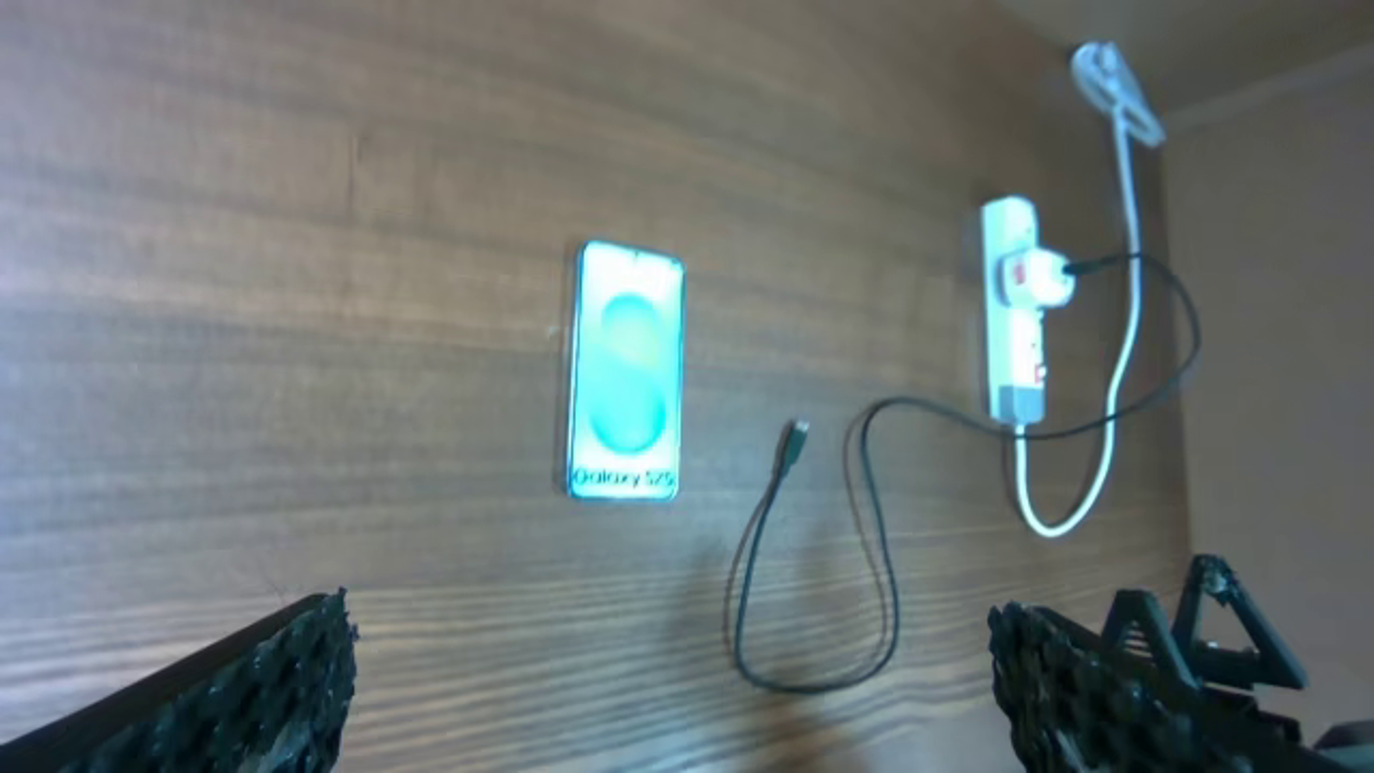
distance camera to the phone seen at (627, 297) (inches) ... 16.0
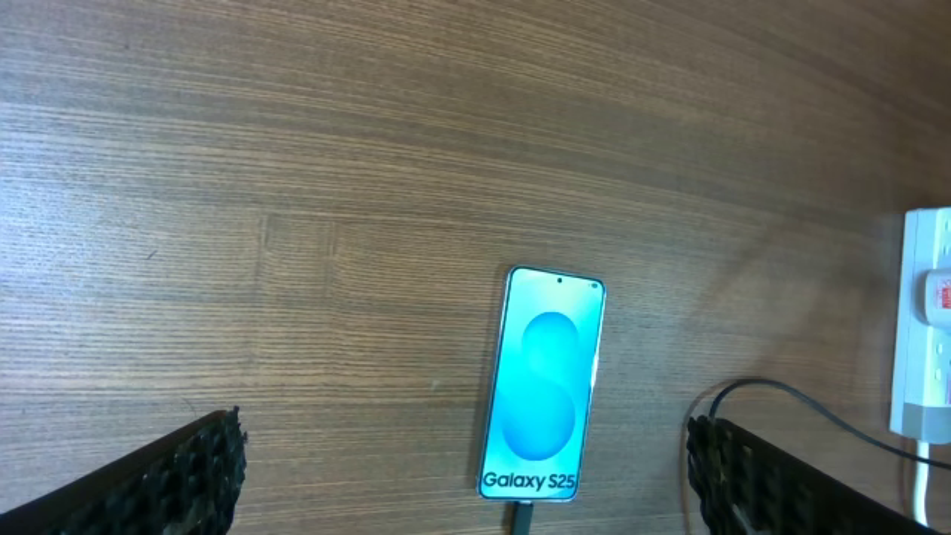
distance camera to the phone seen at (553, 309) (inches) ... 12.2
